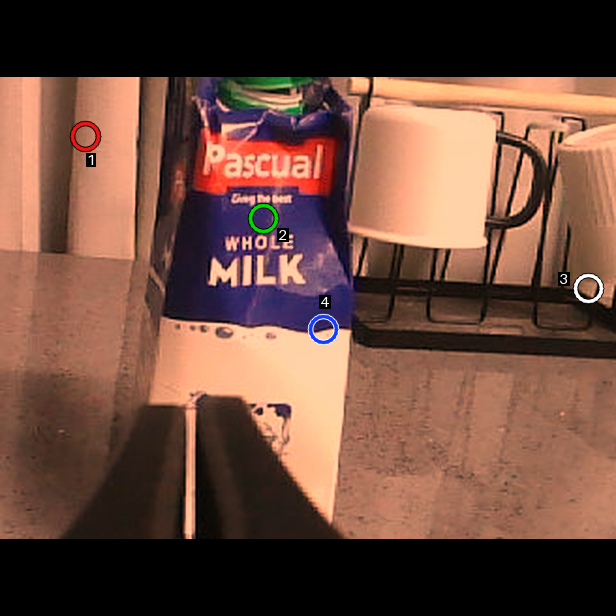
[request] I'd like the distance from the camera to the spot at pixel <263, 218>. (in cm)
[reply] The scene depth at the spot at pixel <263, 218> is 30.7 cm.
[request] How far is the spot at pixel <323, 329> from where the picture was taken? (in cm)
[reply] Along the camera's viewing axis, the spot at pixel <323, 329> is 32.0 cm out.
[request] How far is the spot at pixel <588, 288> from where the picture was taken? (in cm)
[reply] The camera is separated from the spot at pixel <588, 288> by 77.6 cm.
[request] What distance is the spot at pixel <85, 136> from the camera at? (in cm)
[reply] The distance from the camera to the spot at pixel <85, 136> is 74.9 cm.
